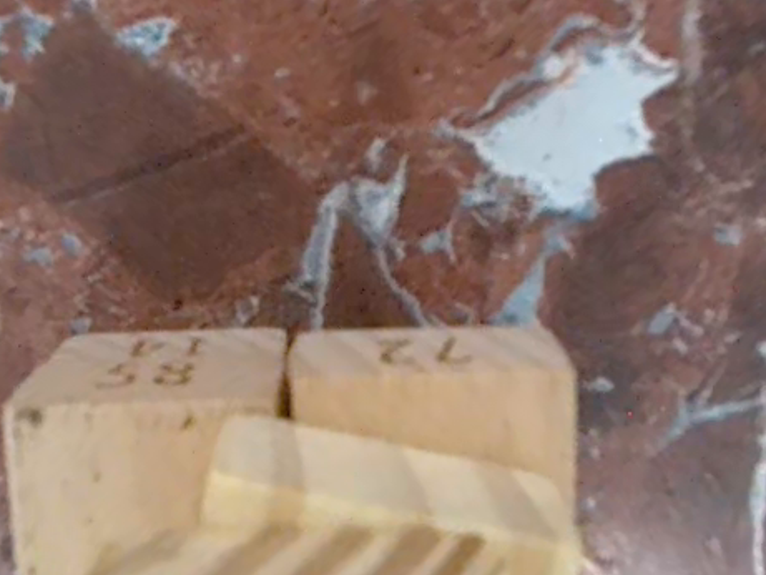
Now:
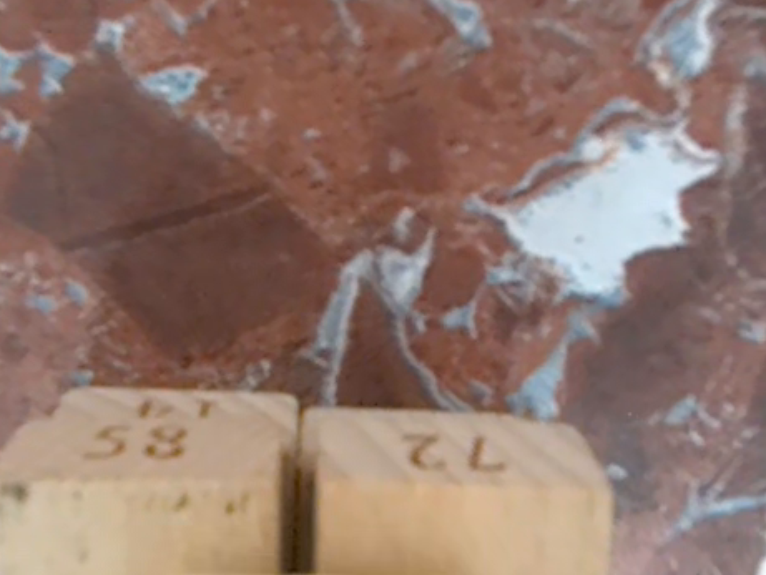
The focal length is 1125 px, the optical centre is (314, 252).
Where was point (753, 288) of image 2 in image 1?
[723, 192]
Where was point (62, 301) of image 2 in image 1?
[57, 253]
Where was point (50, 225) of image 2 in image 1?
[41, 180]
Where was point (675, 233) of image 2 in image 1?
[641, 143]
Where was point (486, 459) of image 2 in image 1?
[454, 354]
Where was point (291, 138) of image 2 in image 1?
[262, 79]
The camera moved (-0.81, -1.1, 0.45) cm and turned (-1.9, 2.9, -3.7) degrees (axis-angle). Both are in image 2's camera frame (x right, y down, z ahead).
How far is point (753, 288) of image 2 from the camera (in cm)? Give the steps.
Match in image 1: (723, 192)
Lens distortion: small
Corrected for the turn = (723, 192) rotated by (1.9, -2.9, 3.7) degrees = (665, 180)
Disparity in y = 180 − 288 = -108 px
Pixels from centre = 180 − 252 = -72 px
Depth = (focal length × move down − pixels from centre × move ahead) ÷ disparity = (1125 × (-1.1) − (-72) × 0.45) ÷ (-108) = (-1237.5 − (-32.4)) ÷ (-108) = -1205.1 ÷ (-108) = 11.2 cm
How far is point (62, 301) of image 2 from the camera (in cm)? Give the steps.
Match in image 1: (57, 253)
Lens distortion: small
Corrected for the turn = (57, 253) rotated by (1.9, -2.9, 3.7) degrees = (-2, 197)
Disparity in y = 197 − 301 = -104 px
Pixels from centre = 197 − 252 = -55 px
Depth = (focal length × move down − pixels from centre × move ahead) ÷ disparity = (1125 × (-1.1) − (-55) × 0.45) ÷ (-104) = (-1237.5 − (-24.75)) ÷ (-104) = -1212.75 ÷ (-104) = 11.7 cm
